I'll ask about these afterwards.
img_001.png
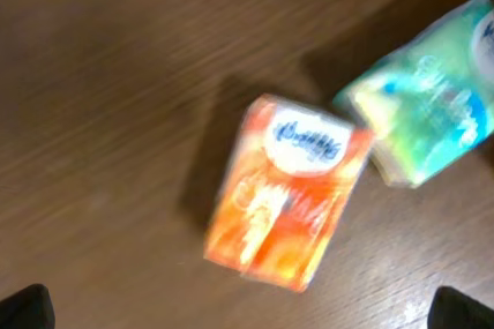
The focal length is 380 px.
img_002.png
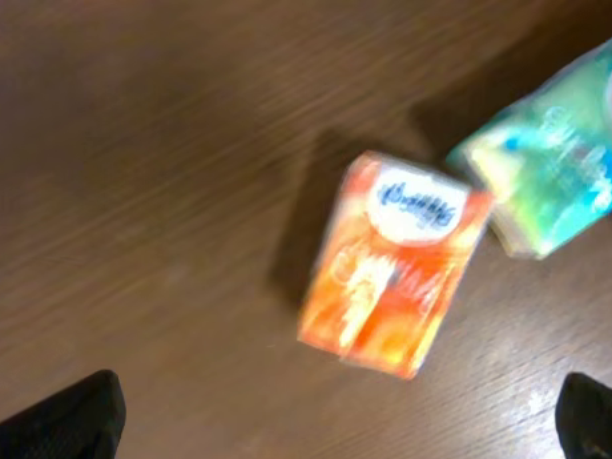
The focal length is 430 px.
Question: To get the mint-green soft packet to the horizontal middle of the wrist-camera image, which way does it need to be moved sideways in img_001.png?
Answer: Left

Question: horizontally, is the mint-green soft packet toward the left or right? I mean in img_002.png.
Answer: Right

